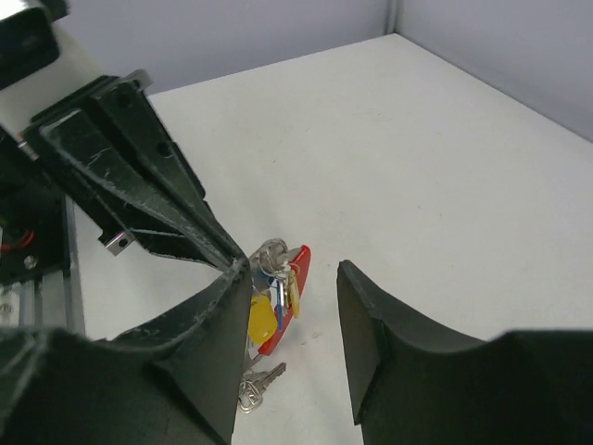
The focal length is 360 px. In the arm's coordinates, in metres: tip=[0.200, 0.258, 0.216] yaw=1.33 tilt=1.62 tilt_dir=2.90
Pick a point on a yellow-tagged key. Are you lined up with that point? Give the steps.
Yellow-tagged key: pixel (262, 328)
Where the gripper would land if lowered vertically: (307, 410)
Error right in the picture: about -0.027 m
Error up in the picture: about 0.020 m
Picture right, in the arm's axes = (cos(yaw), sin(yaw)) = (cos(1.33), sin(1.33)) = (0.238, 0.971)
Picture up, in the arm's axes = (-sin(yaw), cos(yaw)) = (-0.971, 0.238)
Move = error right * picture right + error up * picture up = -0.027 * (0.238, 0.971) + 0.020 * (-0.971, 0.238) = (-0.026, -0.021) m
Goal = tip + move = (0.200, 0.258) + (-0.026, -0.021) = (0.174, 0.237) m
Distance to move = sqrt((-0.026)^2 + (-0.021)^2) = 0.033 m
Lined up (within 0.02 m)? 0.033 >= 0.02, so no
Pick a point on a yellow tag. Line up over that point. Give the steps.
Yellow tag: pixel (293, 287)
Where the gripper would land if lowered vertically: (307, 410)
Error right in the picture: about -0.006 m
Error up in the picture: about 0.045 m
Picture right, in the arm's axes = (cos(yaw), sin(yaw)) = (cos(1.33), sin(1.33)) = (0.238, 0.971)
Picture up, in the arm's axes = (-sin(yaw), cos(yaw)) = (-0.971, 0.238)
Move = error right * picture right + error up * picture up = -0.006 * (0.238, 0.971) + 0.045 * (-0.971, 0.238) = (-0.045, 0.005) m
Goal = tip + move = (0.200, 0.258) + (-0.045, 0.005) = (0.155, 0.263) m
Distance to move = sqrt((-0.045)^2 + 0.005^2) = 0.045 m
Lined up to begin with (within 0.02 m)? 0.045 >= 0.02, so no
